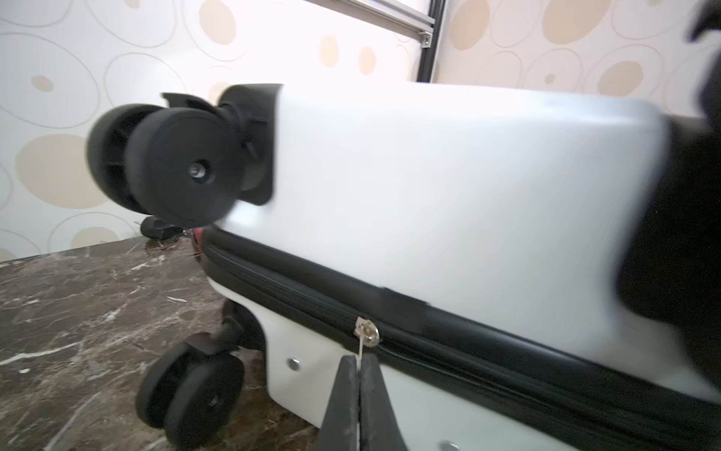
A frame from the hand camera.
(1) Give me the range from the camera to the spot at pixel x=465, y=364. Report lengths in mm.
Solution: 107
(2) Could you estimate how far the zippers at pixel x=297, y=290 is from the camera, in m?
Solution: 0.137
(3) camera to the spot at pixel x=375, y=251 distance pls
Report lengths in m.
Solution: 0.123
